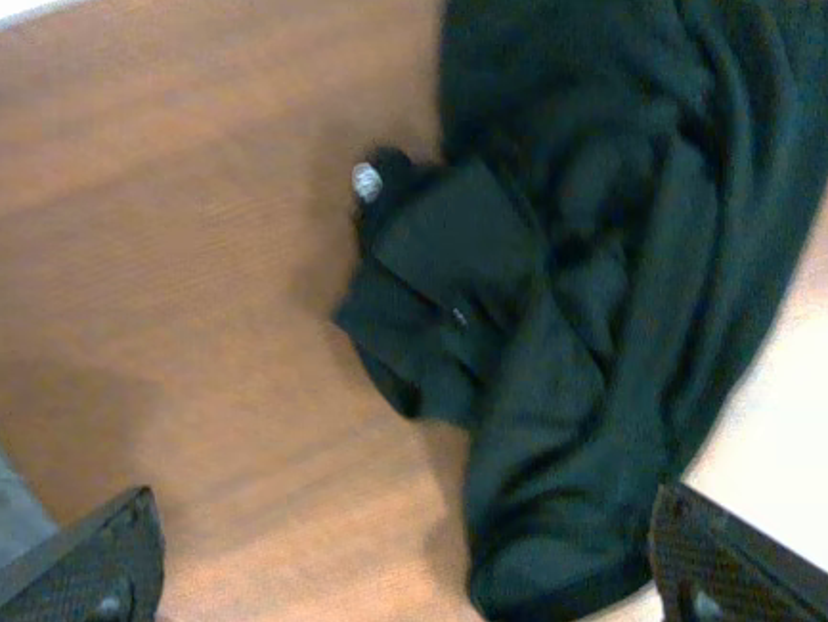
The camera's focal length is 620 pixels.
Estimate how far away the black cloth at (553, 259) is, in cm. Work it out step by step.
Real size ≈ 27.4 cm
Endpoints: (382, 193), (762, 340)
Size in the image = √((762 − 382)² + (340 − 193)²) = 407 px
Distance from the camera = focal length × real size / size in the image = 620 × 27.4 / 407 = 41.7 cm
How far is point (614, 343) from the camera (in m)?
0.39
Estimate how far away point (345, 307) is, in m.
0.39
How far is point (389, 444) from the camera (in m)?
0.42
